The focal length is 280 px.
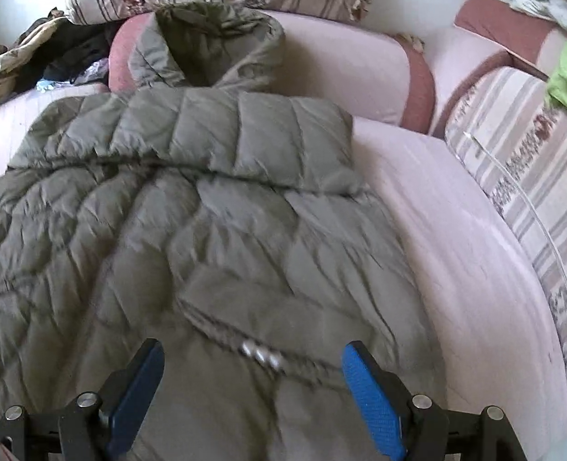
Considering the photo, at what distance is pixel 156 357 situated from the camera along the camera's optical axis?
89mm

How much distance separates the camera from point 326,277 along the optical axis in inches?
7.85

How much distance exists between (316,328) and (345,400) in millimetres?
48

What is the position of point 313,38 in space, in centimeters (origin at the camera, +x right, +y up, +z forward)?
(7.8, 43.6, 52.6)

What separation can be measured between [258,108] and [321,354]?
0.928 feet

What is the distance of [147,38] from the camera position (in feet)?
1.253

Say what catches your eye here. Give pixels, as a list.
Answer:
- striped floral cushion [555, 227]

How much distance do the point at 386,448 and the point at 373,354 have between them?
0.101 metres

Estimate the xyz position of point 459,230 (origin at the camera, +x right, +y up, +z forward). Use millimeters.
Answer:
(272, 8, 371)

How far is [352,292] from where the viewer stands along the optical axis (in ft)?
0.621

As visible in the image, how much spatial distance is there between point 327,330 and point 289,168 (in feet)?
0.594

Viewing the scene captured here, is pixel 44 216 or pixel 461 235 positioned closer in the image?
pixel 44 216

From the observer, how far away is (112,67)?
51.0 centimetres

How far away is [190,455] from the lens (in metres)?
0.105

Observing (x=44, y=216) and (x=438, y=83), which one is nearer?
(x=44, y=216)

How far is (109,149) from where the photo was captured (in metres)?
0.252

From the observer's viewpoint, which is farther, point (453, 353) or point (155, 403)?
point (453, 353)

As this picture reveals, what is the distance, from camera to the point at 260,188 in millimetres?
284
